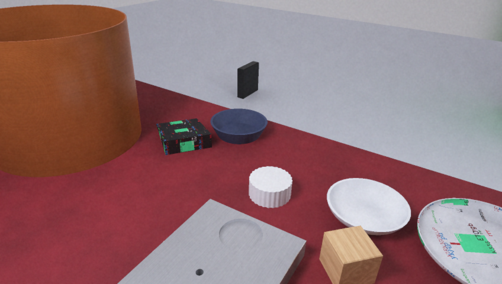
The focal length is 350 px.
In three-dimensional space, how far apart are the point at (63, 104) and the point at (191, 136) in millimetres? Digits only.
183

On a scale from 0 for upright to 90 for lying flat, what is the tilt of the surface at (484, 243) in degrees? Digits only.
90

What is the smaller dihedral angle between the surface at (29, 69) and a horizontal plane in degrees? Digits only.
89

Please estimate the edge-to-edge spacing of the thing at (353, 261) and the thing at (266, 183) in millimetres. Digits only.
92

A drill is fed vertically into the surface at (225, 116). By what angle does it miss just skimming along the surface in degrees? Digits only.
25

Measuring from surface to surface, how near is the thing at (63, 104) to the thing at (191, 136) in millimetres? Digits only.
26

